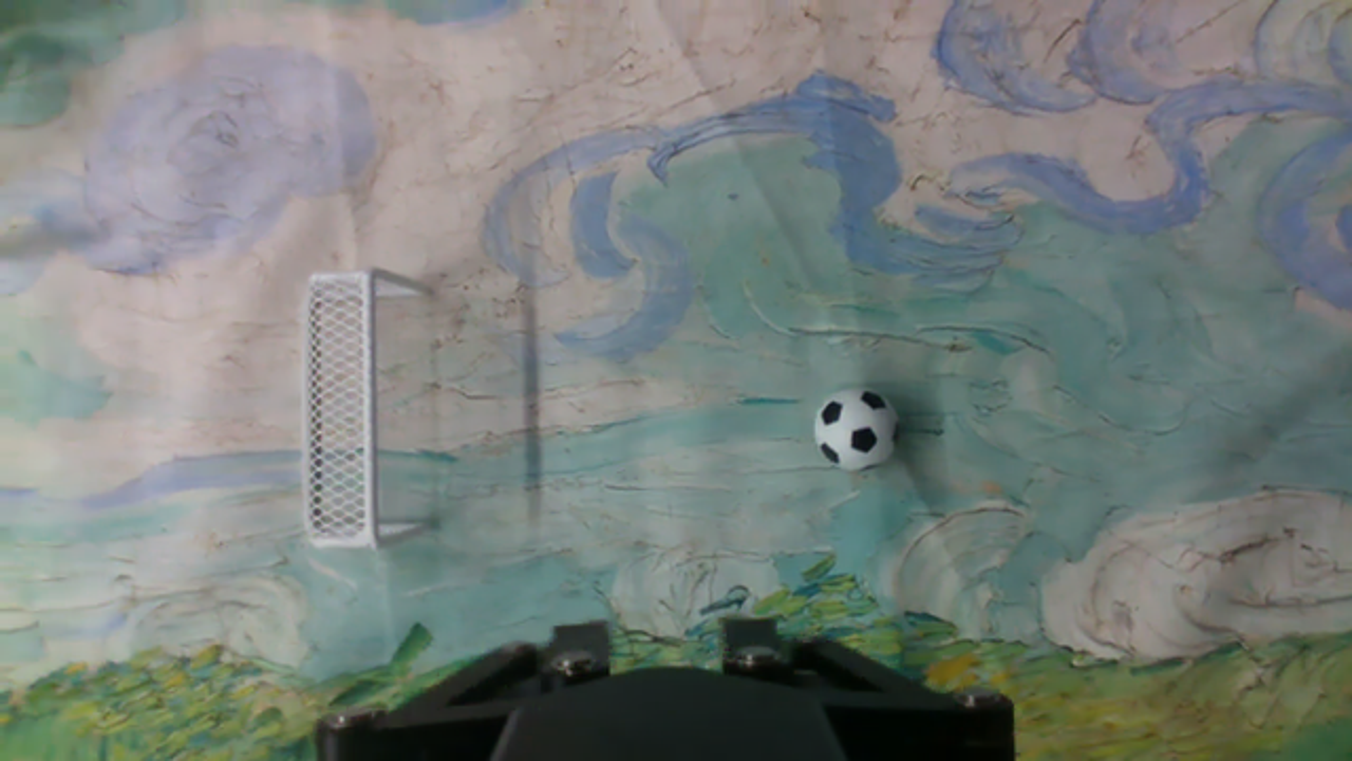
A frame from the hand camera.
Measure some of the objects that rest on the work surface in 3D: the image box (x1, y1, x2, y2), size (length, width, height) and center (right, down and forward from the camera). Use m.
1. white toy soccer goal: [302, 271, 431, 547]; [0.118, 0.076, 0.062]; [-0.137, 0.012, 0.413] m

